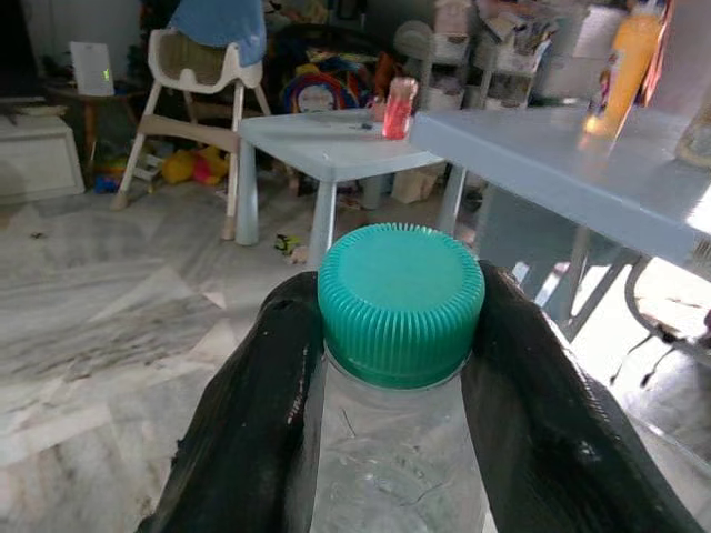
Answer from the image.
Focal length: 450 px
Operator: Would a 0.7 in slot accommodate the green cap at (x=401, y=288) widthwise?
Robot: nope
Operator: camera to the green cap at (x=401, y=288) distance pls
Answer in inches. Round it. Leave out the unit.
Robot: 3
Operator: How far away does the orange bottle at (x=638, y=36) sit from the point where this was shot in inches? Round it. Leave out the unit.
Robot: 24
